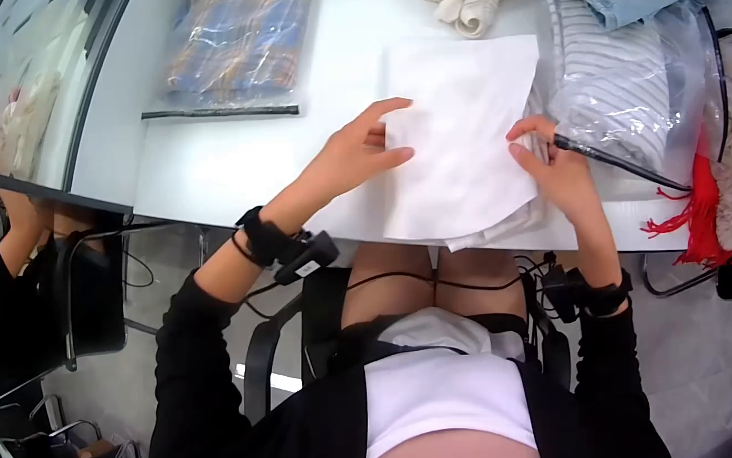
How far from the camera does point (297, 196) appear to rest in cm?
30.4

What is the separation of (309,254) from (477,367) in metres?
0.190

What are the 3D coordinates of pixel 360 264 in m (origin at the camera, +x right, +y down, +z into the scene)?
(-0.010, 0.062, 0.600)

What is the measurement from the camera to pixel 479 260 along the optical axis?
56.7 cm

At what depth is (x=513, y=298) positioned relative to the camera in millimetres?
544

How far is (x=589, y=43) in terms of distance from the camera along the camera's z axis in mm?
281

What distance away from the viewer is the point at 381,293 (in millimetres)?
565

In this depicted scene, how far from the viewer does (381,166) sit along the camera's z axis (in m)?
0.319

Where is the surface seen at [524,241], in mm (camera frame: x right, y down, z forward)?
(174, 17, 348)

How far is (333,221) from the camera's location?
407 millimetres

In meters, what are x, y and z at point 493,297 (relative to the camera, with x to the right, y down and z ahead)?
(0.216, 0.120, 0.550)

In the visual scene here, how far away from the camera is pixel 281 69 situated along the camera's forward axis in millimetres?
391

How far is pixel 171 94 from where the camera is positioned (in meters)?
0.419

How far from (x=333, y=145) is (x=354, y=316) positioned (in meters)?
0.339
